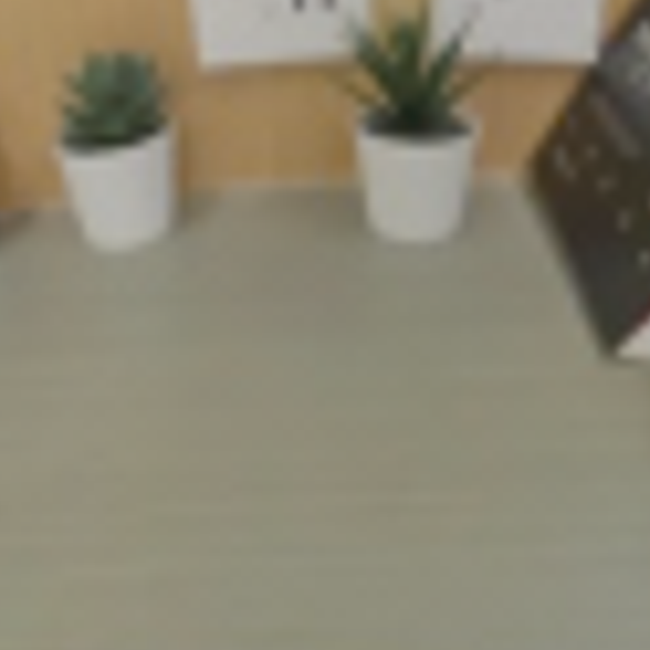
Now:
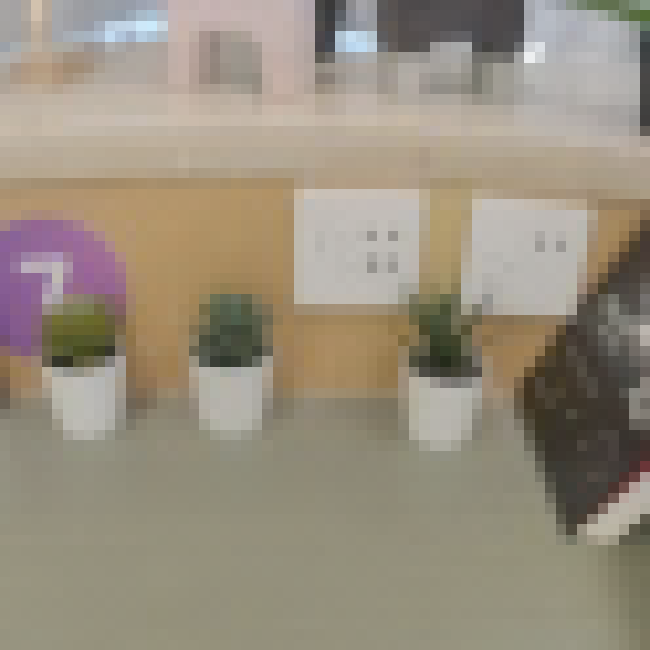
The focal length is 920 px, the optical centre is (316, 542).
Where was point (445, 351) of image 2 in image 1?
[413, 103]
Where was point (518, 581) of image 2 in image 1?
[535, 424]
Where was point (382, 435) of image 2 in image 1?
[334, 228]
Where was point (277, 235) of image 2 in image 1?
out of view
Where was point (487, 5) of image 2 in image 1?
out of view
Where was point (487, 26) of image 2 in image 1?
out of view
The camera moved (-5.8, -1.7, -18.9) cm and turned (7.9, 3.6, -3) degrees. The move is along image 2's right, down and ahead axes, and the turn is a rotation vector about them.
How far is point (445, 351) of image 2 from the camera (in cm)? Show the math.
Match in image 1: (413, 103)
Lens distortion: too large to triangulate
Estimated depth ≈ 61.8 cm
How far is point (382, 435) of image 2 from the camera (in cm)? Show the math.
Match in image 1: (334, 228)
Lens distortion: too large to triangulate
Estimated depth ≈ 64.7 cm
